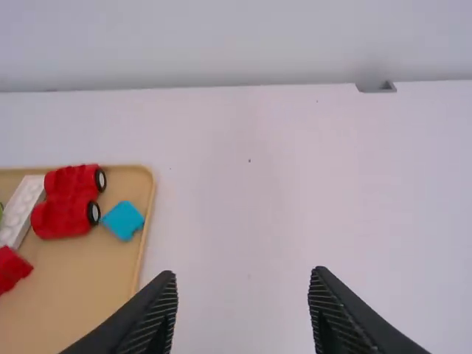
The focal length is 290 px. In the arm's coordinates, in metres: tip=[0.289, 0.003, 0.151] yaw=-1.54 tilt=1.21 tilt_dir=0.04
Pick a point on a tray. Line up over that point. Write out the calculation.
Tray: pixel (85, 276)
Going straight down, the gripper lands: below the picture
Gap right in the picture: about -0.161 m
Gap up in the picture: about 0.086 m
Picture right, in the arm's axes = (cos(yaw), sin(yaw)) = (cos(-1.54), sin(-1.54)) = (0.031, -1.000)
Picture up, in the arm's axes = (-sin(yaw), cos(yaw)) = (1.000, 0.031)
Move = gap right * picture right + gap up * picture up = -0.161 * (0.031, -1.000) + 0.086 * (1.000, 0.031) = (0.081, 0.164) m
New position = tip + move = (0.289, 0.003) + (0.081, 0.164) = (0.370, 0.167) m
Distance to move = sqrt(0.081^2 + 0.164^2) = 0.183 m
Lined up to begin with (within 0.02 m)? 0.183 >= 0.02, so no
